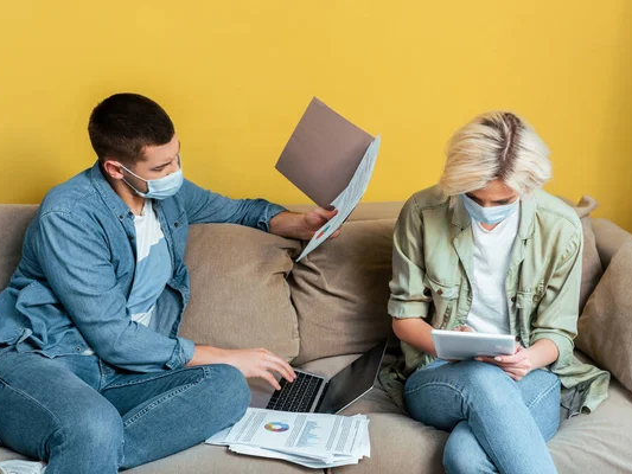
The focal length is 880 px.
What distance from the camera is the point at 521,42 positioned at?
9.24ft

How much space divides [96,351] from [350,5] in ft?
4.30

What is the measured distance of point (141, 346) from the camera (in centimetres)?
214

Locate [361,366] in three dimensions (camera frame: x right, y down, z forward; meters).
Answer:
(0.12, 0.35, 2.39)

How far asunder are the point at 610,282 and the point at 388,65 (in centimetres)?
98

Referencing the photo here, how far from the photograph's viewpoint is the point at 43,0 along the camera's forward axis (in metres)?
2.56

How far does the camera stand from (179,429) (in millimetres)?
2001

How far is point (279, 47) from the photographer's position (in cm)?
272

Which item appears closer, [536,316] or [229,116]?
[536,316]

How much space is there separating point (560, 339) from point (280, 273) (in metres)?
0.77

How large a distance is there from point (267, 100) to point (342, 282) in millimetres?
666

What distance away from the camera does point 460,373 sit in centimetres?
204

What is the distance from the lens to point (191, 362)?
2.21 metres

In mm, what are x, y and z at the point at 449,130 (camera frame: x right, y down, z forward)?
(437, -346, 2884)

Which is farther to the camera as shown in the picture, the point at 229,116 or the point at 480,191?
the point at 229,116

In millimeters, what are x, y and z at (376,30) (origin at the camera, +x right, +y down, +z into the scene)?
(188, -645, 2751)

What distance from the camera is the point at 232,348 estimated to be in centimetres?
235

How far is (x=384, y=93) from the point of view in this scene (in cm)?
281

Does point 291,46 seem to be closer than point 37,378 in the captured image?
No

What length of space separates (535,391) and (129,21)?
1.56 m

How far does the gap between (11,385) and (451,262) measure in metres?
1.08
